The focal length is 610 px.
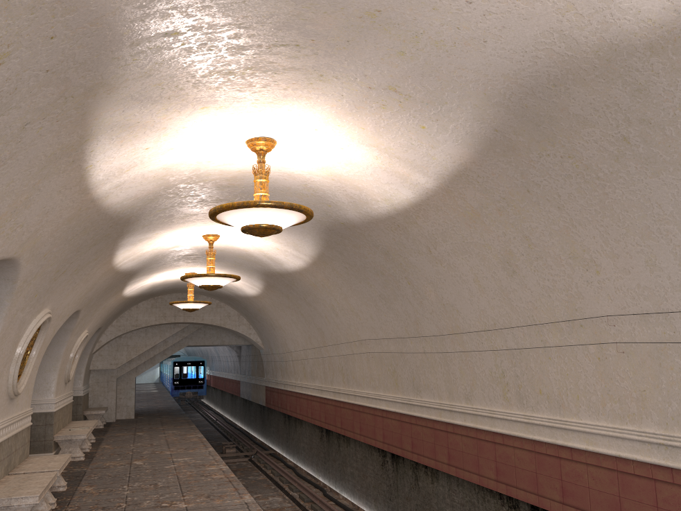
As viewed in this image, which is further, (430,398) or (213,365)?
(213,365)

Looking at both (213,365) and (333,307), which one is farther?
(213,365)

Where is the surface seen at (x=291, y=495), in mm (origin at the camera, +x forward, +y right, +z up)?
(13340, -1060, -5205)

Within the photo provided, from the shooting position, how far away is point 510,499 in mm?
7030

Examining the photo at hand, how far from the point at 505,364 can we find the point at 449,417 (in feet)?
5.58

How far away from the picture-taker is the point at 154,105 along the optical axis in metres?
4.60

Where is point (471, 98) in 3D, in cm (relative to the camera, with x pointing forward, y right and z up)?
(458, 97, 117)

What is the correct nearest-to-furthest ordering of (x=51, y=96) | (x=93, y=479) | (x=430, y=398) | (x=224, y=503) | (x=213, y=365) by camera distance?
1. (x=51, y=96)
2. (x=224, y=503)
3. (x=430, y=398)
4. (x=93, y=479)
5. (x=213, y=365)

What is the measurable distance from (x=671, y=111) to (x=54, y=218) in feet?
16.6

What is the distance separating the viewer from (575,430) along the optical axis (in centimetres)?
580

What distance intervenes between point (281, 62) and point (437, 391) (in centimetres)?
556

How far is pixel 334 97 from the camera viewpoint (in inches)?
199

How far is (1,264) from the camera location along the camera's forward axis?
5.79m

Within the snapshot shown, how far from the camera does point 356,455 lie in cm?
1210

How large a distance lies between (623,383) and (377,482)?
673cm

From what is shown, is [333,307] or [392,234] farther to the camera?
[333,307]

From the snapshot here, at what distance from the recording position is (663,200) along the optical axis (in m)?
4.19

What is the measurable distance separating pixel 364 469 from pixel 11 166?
30.5 feet

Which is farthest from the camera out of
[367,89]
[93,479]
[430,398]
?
[93,479]

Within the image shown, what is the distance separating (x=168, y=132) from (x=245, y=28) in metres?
1.72

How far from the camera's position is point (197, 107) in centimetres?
495

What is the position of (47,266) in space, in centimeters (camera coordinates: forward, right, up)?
(687, -326, -12)

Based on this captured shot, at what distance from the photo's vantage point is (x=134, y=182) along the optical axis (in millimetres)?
6301
